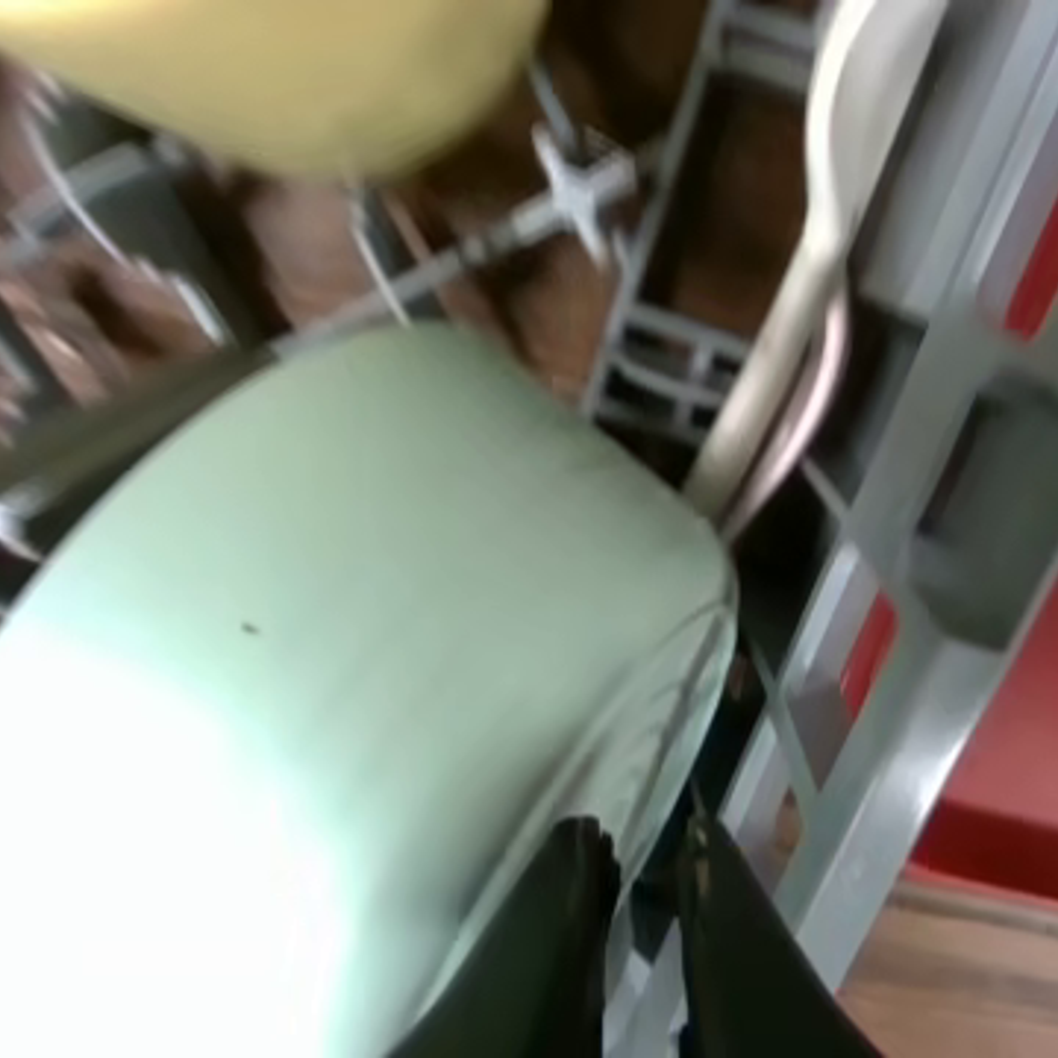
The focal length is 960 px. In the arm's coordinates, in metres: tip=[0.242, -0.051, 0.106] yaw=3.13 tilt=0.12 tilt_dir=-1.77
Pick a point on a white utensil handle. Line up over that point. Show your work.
White utensil handle: at (839, 177)
Where the gripper would land: (634, 512)
Offset right in the picture ≈ 0.027 m
Offset up in the picture ≈ 0.066 m
Picture right, in the arm's axes = (cos(yaw), sin(yaw)) = (cos(3.13), sin(3.13)) = (-1.000, 0.012)
Picture up, in the arm's axes = (-sin(yaw), cos(yaw)) = (-0.012, -1.000)
Move = offset right × picture right + offset up × picture up = 0.027 × (-1.000, 0.012) + 0.066 × (-0.012, -1.000) = (-0.028, -0.066) m
Target = tip + move = (0.242, -0.051) + (-0.028, -0.066) = (0.214, -0.117) m
Length of the move = √((-0.028)² + (-0.066)²) = 0.072 m
Lined up before the move (within 0.02 m)? 0.072 ≥ 0.02, so no
